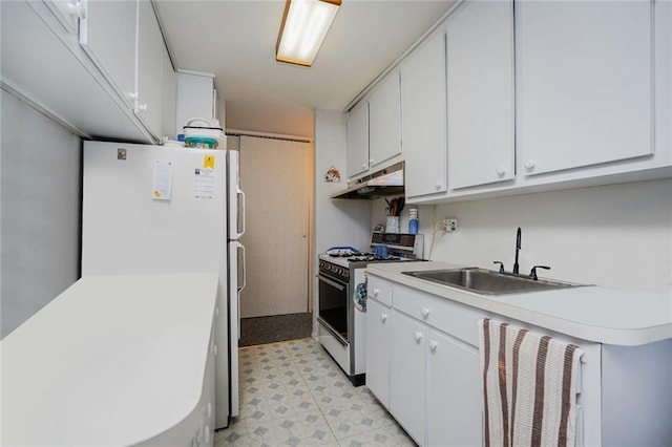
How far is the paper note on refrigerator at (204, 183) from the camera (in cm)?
168.5
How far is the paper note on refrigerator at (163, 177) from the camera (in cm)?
160.4
